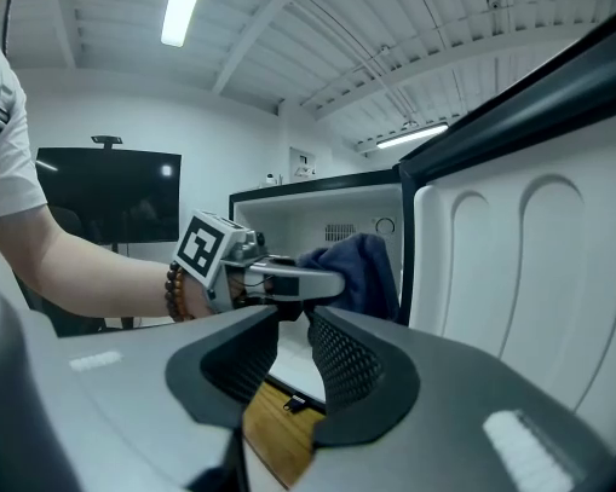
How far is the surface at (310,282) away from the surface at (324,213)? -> 1.2 ft
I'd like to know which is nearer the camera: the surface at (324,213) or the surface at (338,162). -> The surface at (324,213)
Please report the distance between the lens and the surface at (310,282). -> 0.6 ft
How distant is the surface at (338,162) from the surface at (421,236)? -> 10.9 ft
